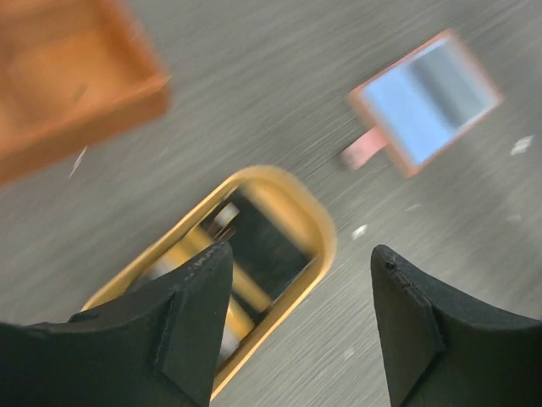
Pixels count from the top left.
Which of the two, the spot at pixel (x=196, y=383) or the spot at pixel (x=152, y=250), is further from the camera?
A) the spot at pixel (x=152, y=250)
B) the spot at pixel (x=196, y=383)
A) the spot at pixel (x=152, y=250)

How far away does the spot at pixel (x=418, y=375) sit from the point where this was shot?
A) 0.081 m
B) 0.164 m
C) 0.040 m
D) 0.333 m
A) 0.081 m

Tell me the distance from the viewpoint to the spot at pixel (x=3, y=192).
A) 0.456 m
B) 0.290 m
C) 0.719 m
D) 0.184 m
B) 0.290 m

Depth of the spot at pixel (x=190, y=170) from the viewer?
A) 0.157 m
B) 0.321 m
B) 0.321 m

